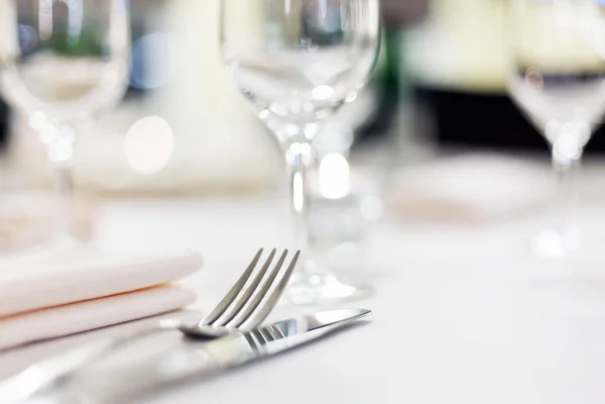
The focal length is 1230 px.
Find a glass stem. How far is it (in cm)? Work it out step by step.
Pixel: (64, 176)
Edge pixels: (63, 124), (64, 238)
Size in the image = √((64 − 63)² + (238 − 124)²) = 114 px
Physical size ≈ 7.7 cm
Depth = focal length × physical size / size in the image = 1230 × 7.7 / 114 = 83.1 cm
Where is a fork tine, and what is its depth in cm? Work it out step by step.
Pixel: (246, 293)
Edge pixels: (222, 325), (276, 249)
Size in the image = √((276 − 222)² + (325 − 249)²) = 93 px
Physical size ≈ 4.5 cm
Depth = focal length × physical size / size in the image = 1230 × 4.5 / 93 = 59.5 cm
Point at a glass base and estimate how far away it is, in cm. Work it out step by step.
Pixel: (323, 289)
Edge pixels: (286, 289), (372, 291)
Size in the image = √((372 − 286)² + (291 − 289)²) = 86 px
Physical size ≈ 4.8 cm
Depth = focal length × physical size / size in the image = 1230 × 4.8 / 86 = 68.7 cm
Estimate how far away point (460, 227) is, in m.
0.931
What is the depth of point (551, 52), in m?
0.853
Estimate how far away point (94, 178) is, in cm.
109.2
